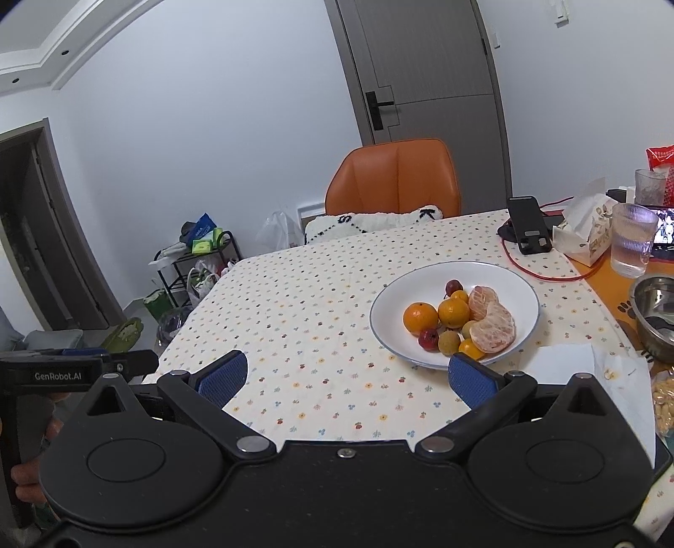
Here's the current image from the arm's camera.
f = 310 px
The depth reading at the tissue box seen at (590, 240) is 38 cm.
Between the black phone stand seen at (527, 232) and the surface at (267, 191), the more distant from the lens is the surface at (267, 191).
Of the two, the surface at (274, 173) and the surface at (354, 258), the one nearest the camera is the surface at (354, 258).
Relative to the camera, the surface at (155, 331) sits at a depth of 208 cm.
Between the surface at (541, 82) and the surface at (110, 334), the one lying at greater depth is the surface at (110, 334).
